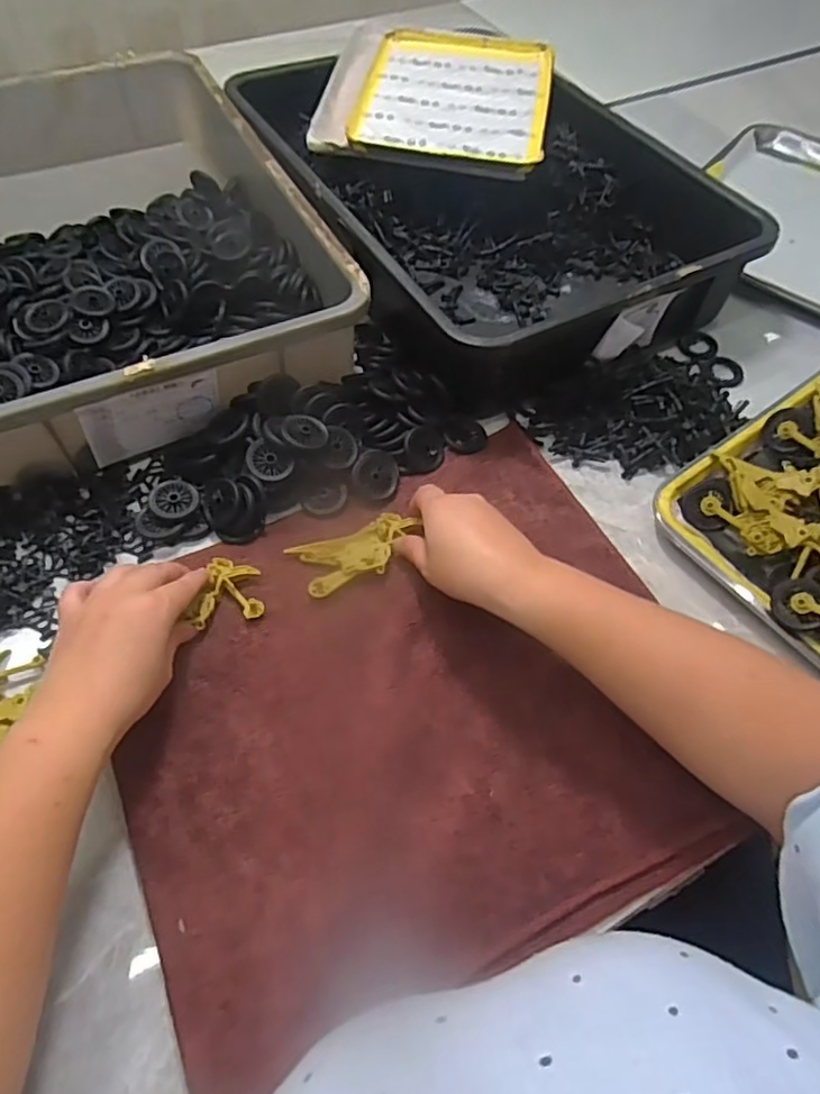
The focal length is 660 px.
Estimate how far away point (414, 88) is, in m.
0.729
